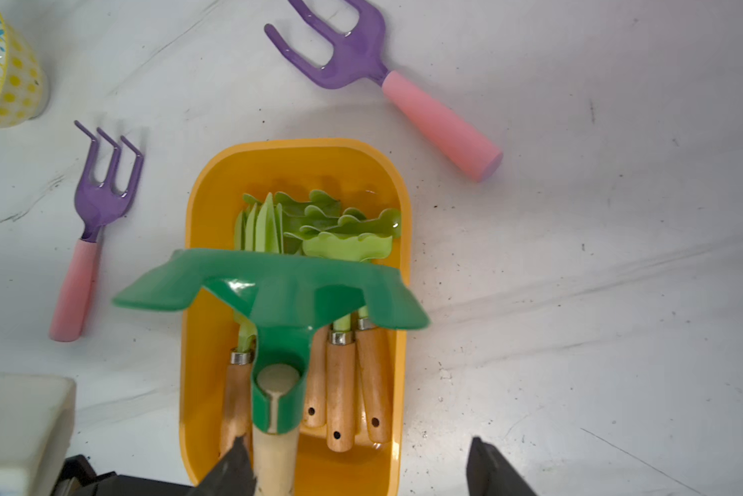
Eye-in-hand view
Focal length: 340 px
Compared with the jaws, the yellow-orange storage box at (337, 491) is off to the left.
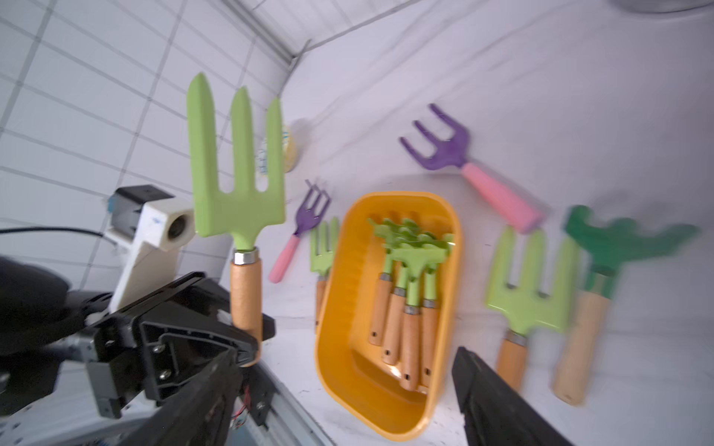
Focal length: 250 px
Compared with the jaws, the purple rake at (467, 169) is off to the right.
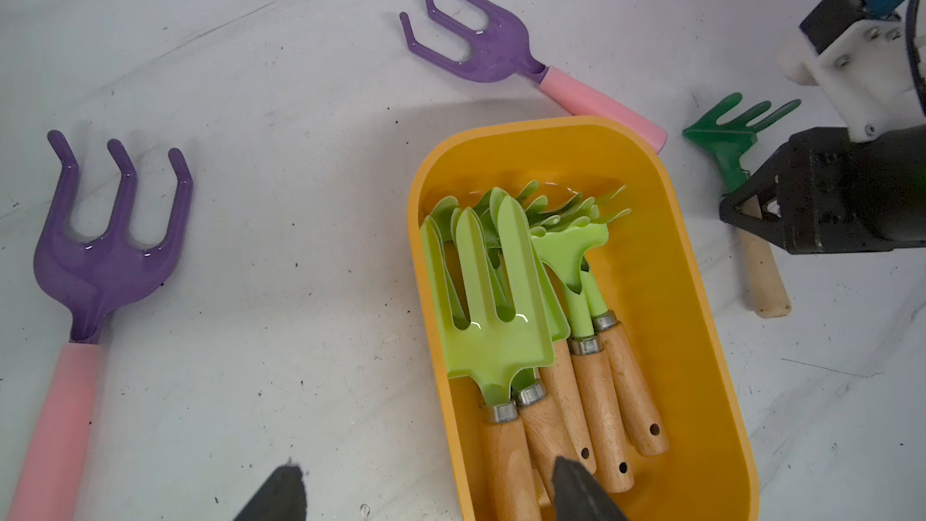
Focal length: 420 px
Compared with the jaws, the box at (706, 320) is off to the right.
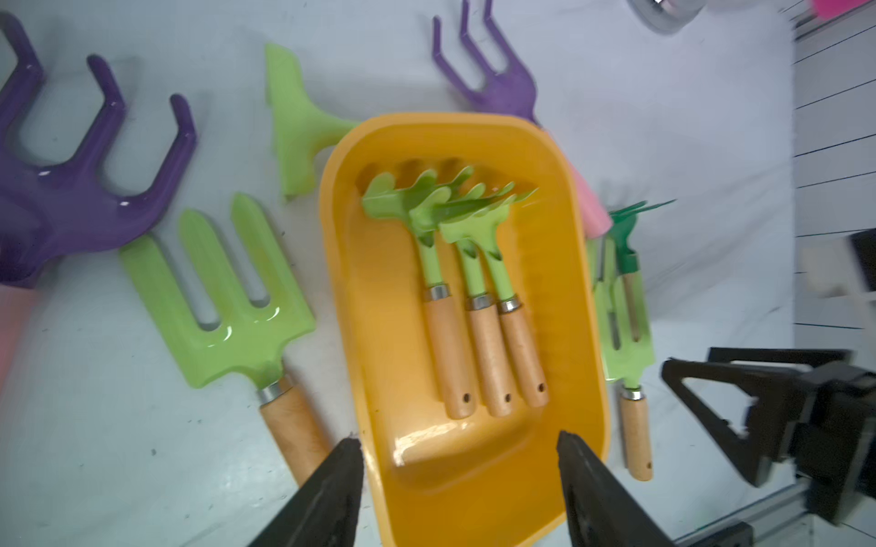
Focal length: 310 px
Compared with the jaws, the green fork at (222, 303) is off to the left.
